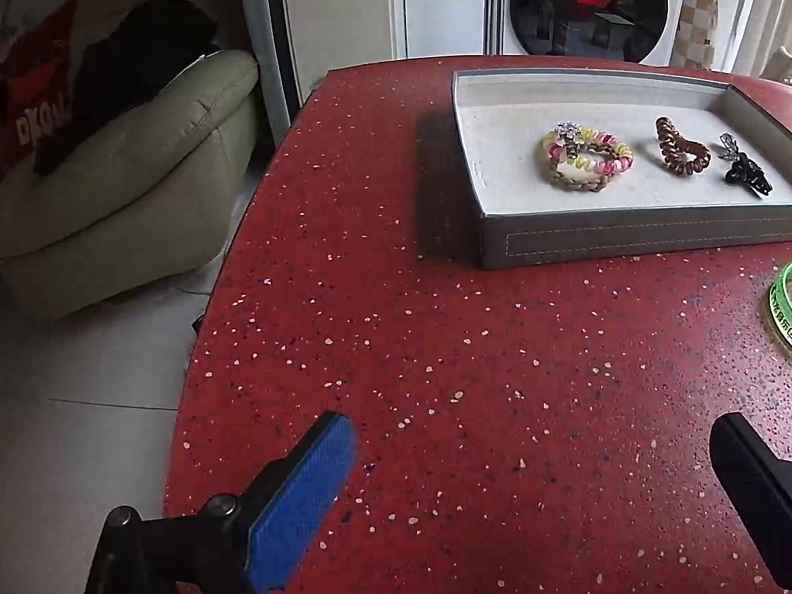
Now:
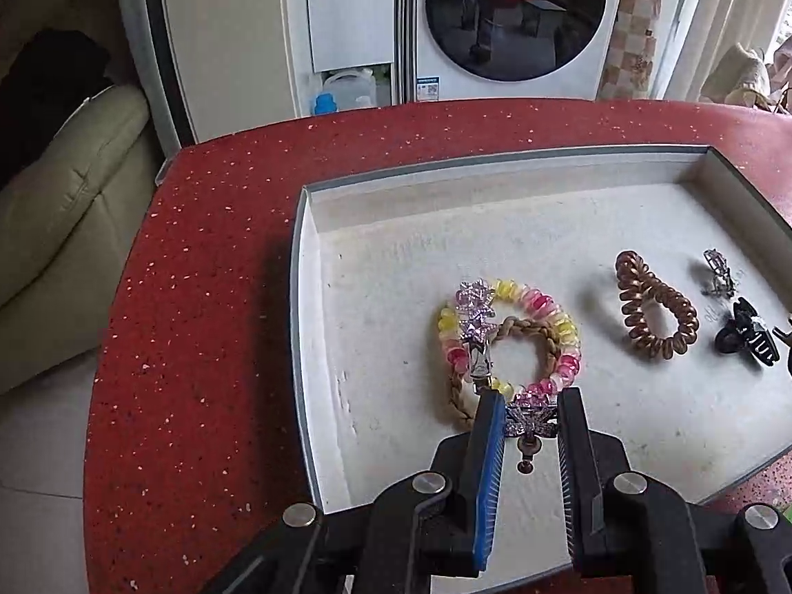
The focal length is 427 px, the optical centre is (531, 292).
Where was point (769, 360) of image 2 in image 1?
[765, 192]
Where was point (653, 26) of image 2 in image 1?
[711, 36]
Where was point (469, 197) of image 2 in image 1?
[562, 96]
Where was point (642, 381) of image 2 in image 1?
[673, 183]
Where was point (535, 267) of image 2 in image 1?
[605, 131]
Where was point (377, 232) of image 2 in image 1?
[500, 109]
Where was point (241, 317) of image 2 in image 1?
[403, 142]
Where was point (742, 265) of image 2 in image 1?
[753, 155]
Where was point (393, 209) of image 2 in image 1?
[512, 97]
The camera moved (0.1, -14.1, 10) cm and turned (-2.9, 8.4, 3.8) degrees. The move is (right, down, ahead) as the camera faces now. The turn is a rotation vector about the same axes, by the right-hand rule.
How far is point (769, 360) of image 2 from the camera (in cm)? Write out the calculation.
In image 1: (765, 192)
Lens distortion: too large to triangulate
Depth by eye ~ 20.6 cm
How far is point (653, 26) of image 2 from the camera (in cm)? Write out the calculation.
In image 1: (711, 36)
Lens distortion: too large to triangulate
Depth by eye ~ 114.1 cm
